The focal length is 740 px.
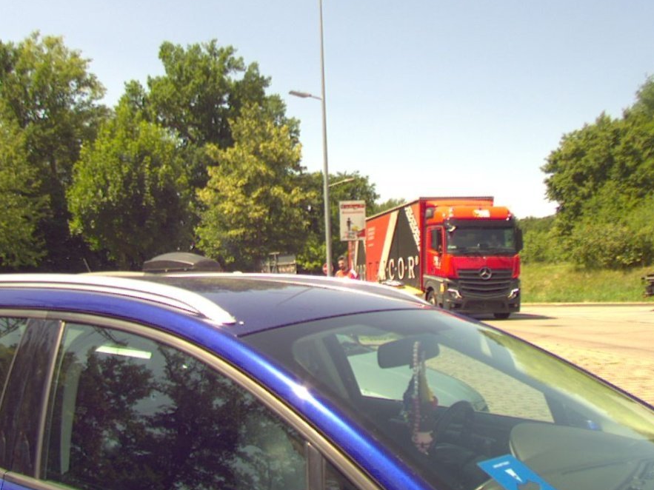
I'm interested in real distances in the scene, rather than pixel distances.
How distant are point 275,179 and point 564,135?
35.9 meters

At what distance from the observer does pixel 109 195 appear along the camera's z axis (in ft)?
108

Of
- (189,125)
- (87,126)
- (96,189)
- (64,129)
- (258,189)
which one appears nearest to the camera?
(258,189)

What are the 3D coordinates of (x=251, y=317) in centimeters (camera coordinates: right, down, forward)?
(-27, 24, 255)

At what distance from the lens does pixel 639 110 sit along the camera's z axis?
201 ft

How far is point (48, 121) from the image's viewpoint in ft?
151

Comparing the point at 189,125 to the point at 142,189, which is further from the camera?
the point at 189,125

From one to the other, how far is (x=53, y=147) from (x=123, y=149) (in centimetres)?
1300

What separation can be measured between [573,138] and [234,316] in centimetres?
5126

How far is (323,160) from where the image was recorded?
2754 centimetres

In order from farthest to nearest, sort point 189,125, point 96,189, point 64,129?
point 189,125, point 64,129, point 96,189

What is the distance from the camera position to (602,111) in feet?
169

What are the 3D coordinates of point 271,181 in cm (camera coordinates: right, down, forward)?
(-192, -204, 2476)

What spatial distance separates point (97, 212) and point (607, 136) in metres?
32.8

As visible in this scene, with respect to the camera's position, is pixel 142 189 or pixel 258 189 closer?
pixel 258 189

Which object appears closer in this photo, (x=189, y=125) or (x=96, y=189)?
(x=96, y=189)

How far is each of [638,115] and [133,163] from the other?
35631 millimetres

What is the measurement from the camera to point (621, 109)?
53375mm

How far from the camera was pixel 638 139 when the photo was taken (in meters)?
50.2

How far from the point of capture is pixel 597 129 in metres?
51.6

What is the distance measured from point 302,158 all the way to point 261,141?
5.07ft

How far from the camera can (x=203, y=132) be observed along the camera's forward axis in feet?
231

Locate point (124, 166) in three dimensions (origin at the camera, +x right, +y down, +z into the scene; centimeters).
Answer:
(-969, -366, 3438)
